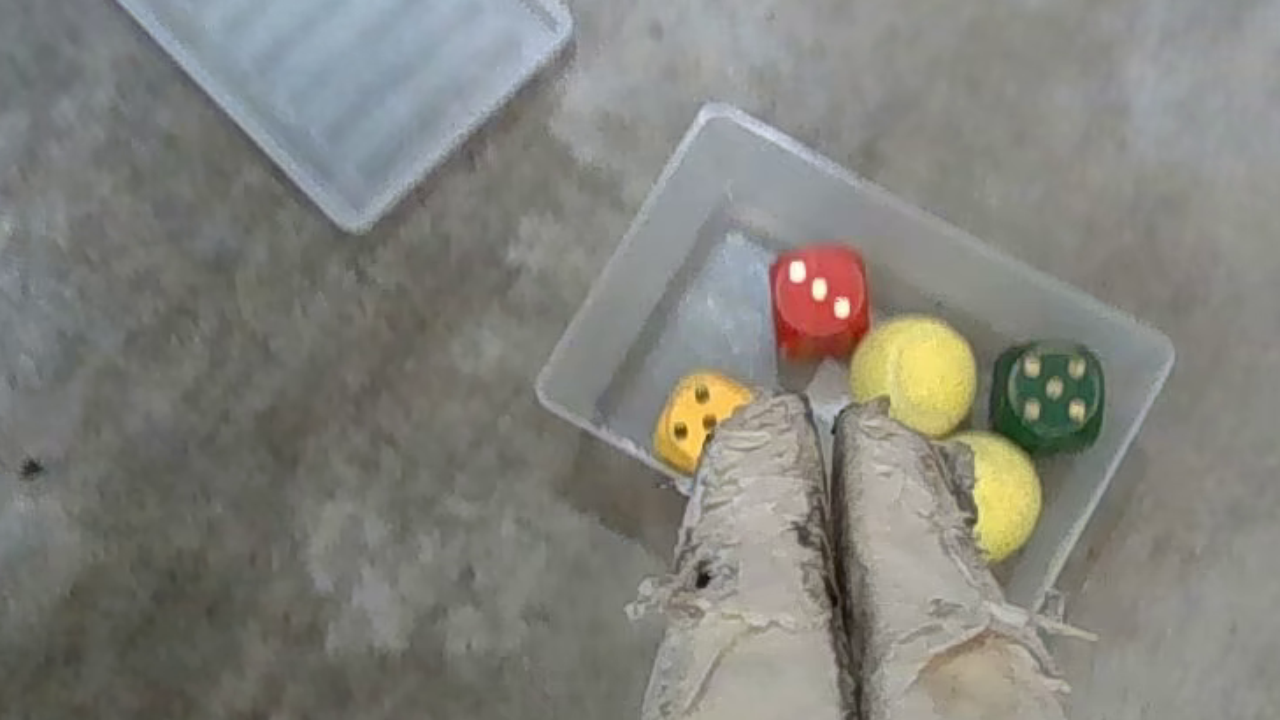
1. Mirror the photo across its vertical centre line. From the green die at column 1045, row 403, which way is the red die at column 819, row 288 now, right or left?
right
2. Would shoving the green die at column 1045, row 403 leftward bring it closer to the middle of the picture?
yes
3. Would rotating the camera to the left push the tennis ball further from the centre of view?
yes
4. To set a sponge in the opposite half of the image from the tennis ball, should the robot put it in the left or right half?
left
